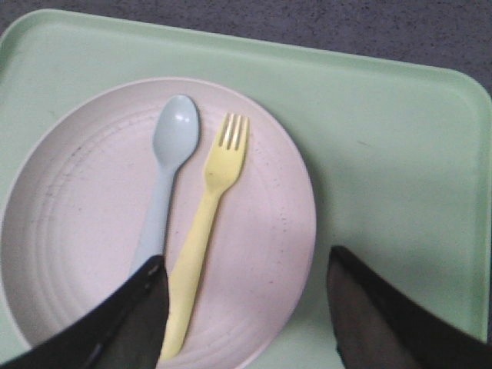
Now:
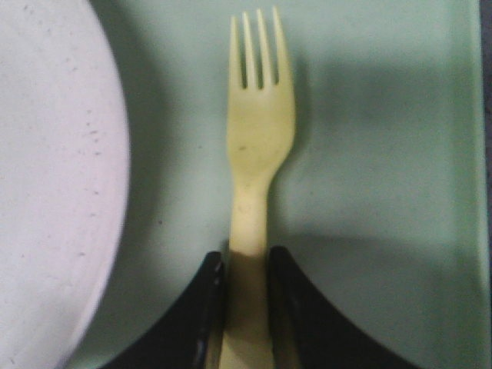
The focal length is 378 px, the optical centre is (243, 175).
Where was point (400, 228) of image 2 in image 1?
[442, 298]
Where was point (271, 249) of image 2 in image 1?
on the gripper
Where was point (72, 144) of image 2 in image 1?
[270, 221]
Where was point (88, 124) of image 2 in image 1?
[280, 212]
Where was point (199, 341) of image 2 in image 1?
on the gripper
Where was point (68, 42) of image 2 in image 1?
[276, 170]
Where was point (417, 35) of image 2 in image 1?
[460, 195]
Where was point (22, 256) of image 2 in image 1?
[237, 275]
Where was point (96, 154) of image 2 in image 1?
[284, 229]
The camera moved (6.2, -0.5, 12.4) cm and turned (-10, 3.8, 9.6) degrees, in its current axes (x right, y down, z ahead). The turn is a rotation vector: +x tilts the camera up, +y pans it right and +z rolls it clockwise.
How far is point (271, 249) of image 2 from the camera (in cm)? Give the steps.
In image 1: it moves with the camera, so can't triangulate
Depth ≈ 11.4 cm
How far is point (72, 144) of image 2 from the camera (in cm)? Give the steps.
In image 1: (270, 221)
Lens distortion: small
With the camera's turn undone = (270, 221) rotated by (10, -3.8, -9.6) degrees = (247, 152)
Disparity in x = 247 - 72 = 175 px
Pixels from centre = 247 - 243 = 4 px
Depth = (focal length * move right - pixels from centre * move ahead) / disparity = (378 * 6.2 - 4 * 12.4) / 175 = (2343.6 - 49.6) / 175 = 2294 / 175 = 13.1 cm
